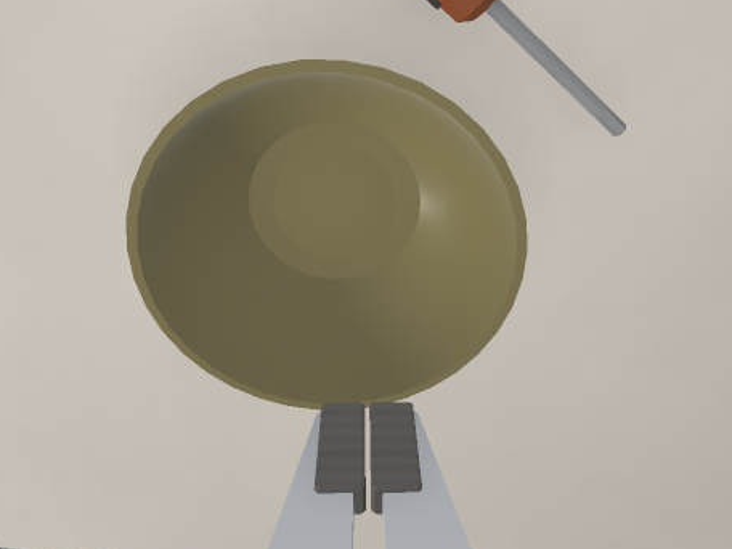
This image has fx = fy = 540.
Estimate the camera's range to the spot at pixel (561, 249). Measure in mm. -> About 208mm.
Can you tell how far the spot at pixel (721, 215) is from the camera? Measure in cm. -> It's 20.0cm away.
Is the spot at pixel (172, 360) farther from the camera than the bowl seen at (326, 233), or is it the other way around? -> That would be the spot at pixel (172, 360).
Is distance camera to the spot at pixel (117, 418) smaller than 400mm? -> Yes
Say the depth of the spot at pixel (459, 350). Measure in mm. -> 178mm from the camera.
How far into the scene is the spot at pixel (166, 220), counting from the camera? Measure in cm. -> It's 16.5cm away.
